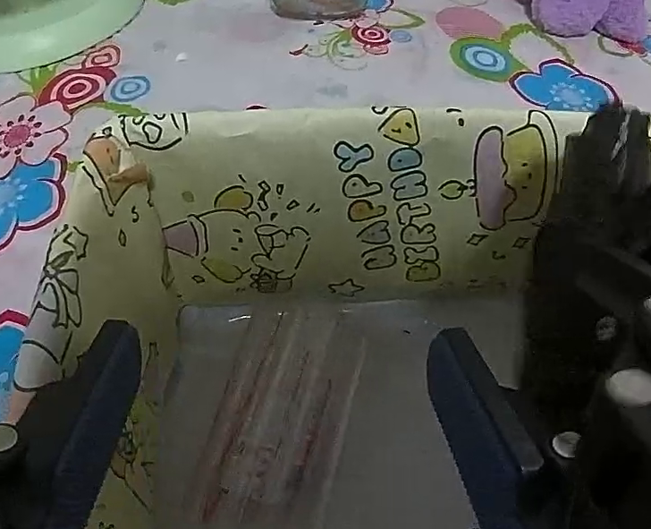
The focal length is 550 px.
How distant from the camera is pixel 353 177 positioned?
0.166 meters

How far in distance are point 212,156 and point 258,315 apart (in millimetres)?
76

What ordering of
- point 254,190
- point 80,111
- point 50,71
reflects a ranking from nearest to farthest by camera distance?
point 254,190 → point 80,111 → point 50,71

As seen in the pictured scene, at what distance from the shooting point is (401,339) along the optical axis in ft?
0.702

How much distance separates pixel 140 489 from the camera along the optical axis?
5.90 inches

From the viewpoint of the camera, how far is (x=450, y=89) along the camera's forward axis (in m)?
0.336

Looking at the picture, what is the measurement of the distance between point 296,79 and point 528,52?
7.16 inches

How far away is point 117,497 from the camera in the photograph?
0.422 ft

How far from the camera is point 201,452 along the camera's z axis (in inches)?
7.13

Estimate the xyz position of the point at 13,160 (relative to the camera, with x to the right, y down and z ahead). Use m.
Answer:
(-0.179, -0.056, 0.277)

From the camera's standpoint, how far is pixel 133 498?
142 millimetres

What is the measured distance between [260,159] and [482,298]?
0.368ft

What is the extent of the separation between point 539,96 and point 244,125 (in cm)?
26.1

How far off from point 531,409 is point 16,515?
8.2 cm

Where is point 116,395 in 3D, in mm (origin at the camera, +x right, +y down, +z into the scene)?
(-39, 26, 97)

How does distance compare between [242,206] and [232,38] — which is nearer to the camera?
[242,206]

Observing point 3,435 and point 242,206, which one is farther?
point 242,206

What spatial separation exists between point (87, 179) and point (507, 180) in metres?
0.129

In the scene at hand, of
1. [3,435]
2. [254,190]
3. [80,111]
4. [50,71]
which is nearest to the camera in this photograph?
[3,435]

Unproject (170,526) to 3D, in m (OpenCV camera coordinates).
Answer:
(-0.049, 0.089, 0.165)

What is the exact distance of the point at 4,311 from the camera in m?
0.219

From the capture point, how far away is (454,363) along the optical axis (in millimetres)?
108

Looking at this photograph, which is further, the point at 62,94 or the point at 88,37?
the point at 88,37
